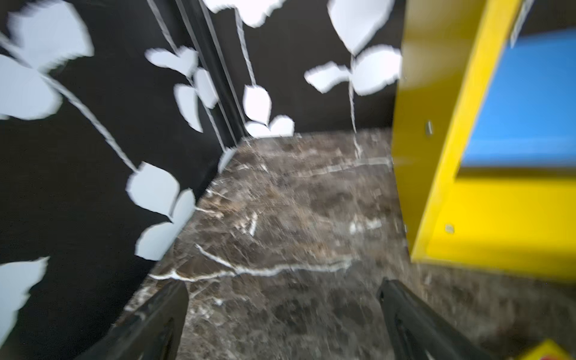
Q: depth check: pixel column 159, row 167 vs pixel column 88, row 80, which is farther
Tell me briefly.
A: Pixel column 159, row 167 is more distant.
Q: depth check: pixel column 206, row 44 vs pixel column 324, row 290, which is farther
Tell me briefly.
A: Pixel column 206, row 44 is more distant.
Q: depth check: pixel column 211, row 335 vs pixel column 81, row 77, which is farther
Tell me briefly.
A: Pixel column 81, row 77 is more distant.
Q: What's the camera depth reading for pixel column 514, row 265? Tell me briefly.
A: Its depth is about 199 mm.
Q: What distance separates pixel column 88, row 80 from pixel column 324, row 290? Tell me briefly.
A: 386 mm
Q: How far is pixel column 211, row 335 from pixel column 206, row 44? Tell me briefly.
A: Looks like 475 mm.
